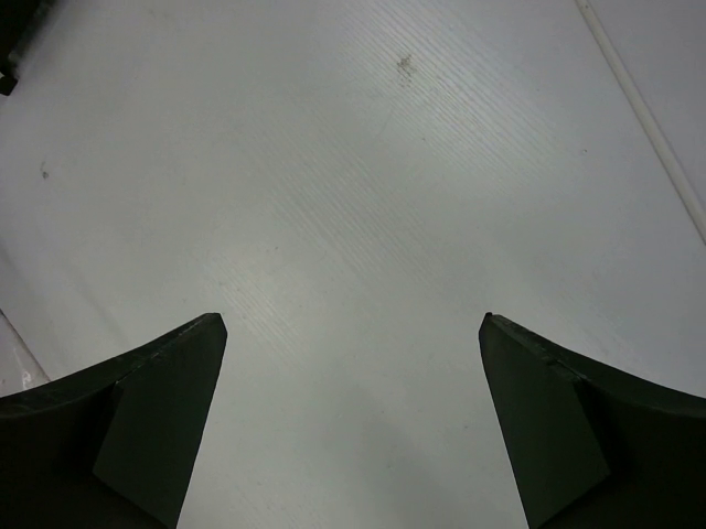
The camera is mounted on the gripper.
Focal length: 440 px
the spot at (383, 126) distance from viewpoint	0.329 meters
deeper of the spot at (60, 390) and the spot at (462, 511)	The spot at (462, 511)
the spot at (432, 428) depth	0.325 meters
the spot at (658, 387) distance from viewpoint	0.082 meters
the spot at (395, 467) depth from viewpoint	0.334 meters
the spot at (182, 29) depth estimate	0.373 meters
